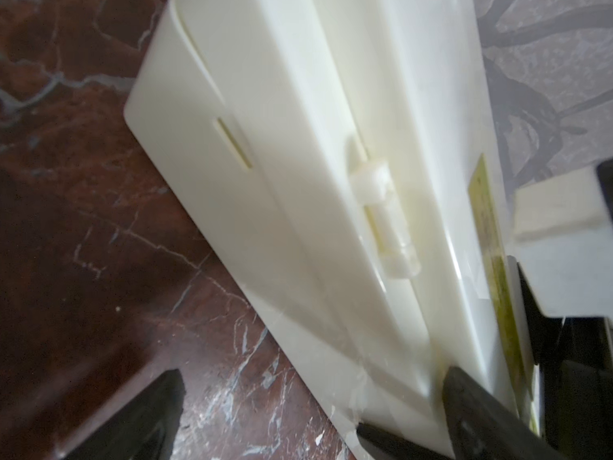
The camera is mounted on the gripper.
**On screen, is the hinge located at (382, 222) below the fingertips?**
no

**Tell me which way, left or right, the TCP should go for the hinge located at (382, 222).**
right

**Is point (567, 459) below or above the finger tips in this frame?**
below

